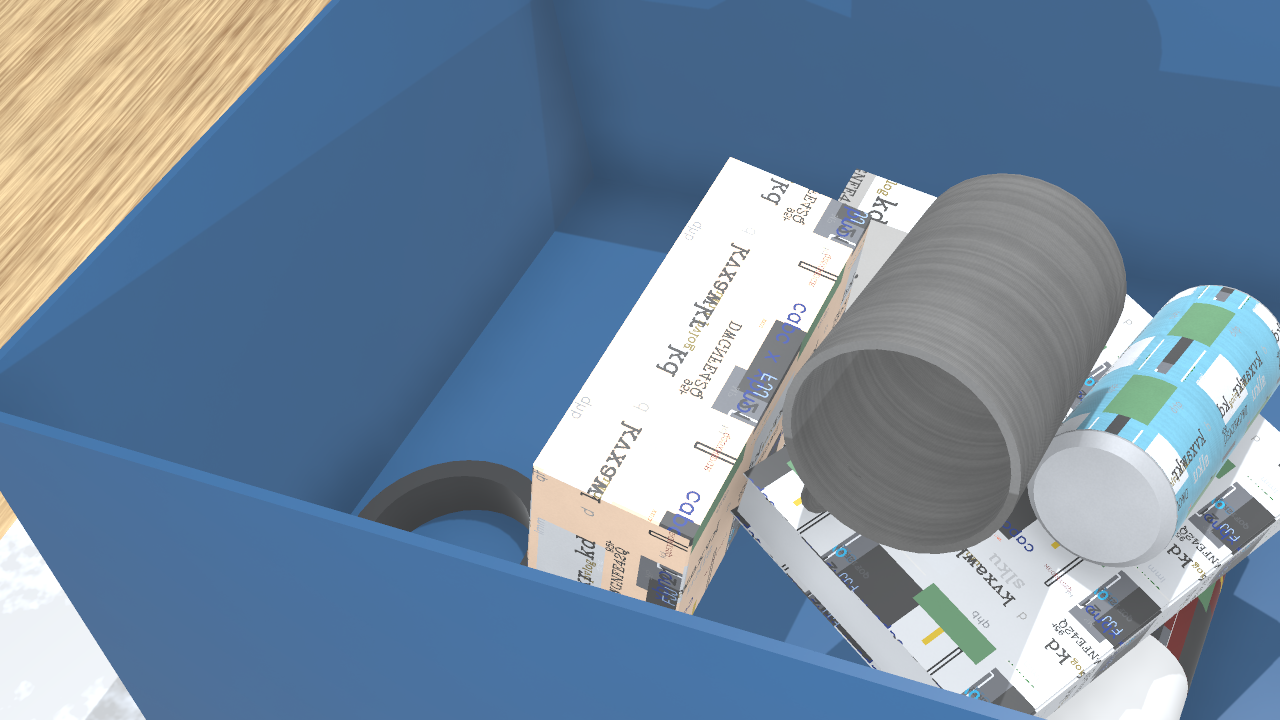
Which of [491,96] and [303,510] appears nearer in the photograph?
[303,510]

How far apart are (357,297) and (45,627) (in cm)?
21.2

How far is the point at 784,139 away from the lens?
35.53 inches

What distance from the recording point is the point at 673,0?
34.26 inches

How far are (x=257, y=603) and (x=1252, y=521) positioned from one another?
356 mm

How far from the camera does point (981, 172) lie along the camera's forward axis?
0.859m

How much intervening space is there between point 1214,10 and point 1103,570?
0.852ft

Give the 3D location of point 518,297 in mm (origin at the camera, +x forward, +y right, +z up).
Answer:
(926, -63, 33)

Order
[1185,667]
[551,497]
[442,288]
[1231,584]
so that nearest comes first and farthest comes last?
[551,497]
[1185,667]
[1231,584]
[442,288]

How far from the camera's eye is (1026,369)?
53.3cm

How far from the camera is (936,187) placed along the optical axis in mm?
879

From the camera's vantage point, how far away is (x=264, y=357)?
75.2 cm

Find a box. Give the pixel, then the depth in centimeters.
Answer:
[693, 391], 62.4 centimeters

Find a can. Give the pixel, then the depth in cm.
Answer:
(1158, 427), 60.2 cm

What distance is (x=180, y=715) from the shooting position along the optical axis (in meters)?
0.716

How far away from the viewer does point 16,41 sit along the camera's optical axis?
2426 millimetres

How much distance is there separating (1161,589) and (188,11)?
6.654 feet

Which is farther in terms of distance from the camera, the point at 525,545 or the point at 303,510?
the point at 525,545

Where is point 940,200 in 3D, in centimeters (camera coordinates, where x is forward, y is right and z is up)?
(61.1, 10.3, 5.5)
